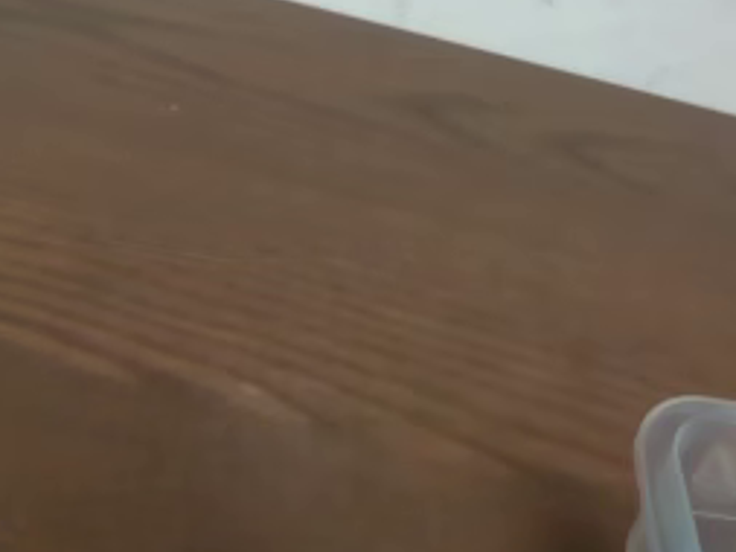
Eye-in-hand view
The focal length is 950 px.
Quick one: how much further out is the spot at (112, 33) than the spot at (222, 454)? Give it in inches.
8.4in

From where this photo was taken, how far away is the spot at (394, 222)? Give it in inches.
17.0in

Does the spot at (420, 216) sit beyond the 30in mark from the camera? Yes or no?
no

